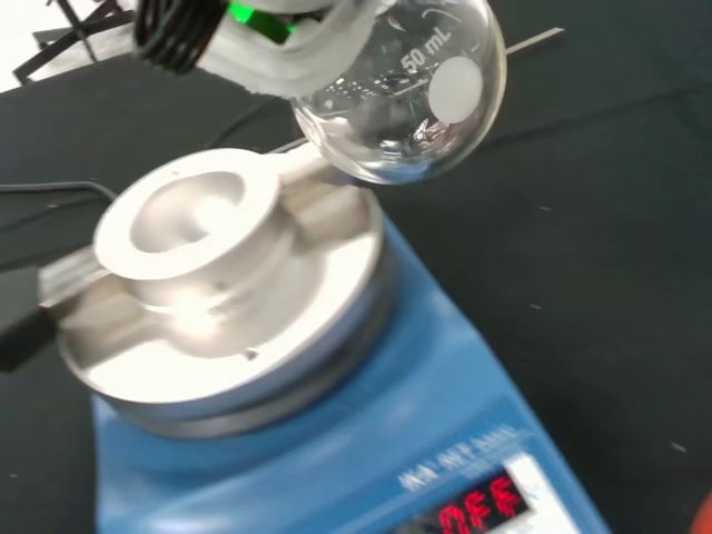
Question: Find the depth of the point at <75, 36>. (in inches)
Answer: About 96.7 in.

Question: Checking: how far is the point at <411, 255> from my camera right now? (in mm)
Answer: Its depth is about 308 mm.

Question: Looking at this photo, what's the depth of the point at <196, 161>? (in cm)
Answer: About 30.2 cm.

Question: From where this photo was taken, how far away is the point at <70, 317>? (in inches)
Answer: I'd say 10.8 in.

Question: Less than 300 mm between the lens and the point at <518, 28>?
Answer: no

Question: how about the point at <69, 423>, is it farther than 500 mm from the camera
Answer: no

